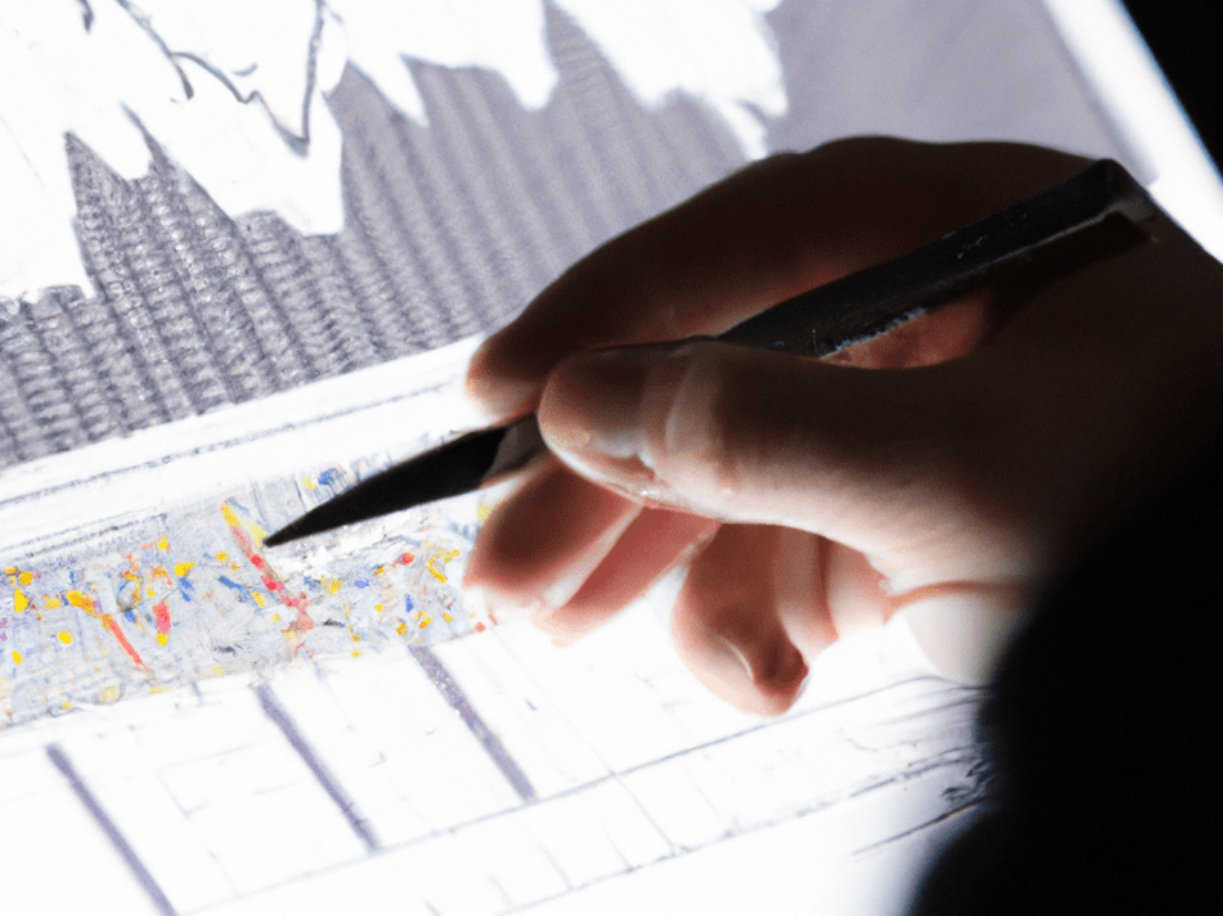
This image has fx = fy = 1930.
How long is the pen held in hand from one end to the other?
about 13.0 cm
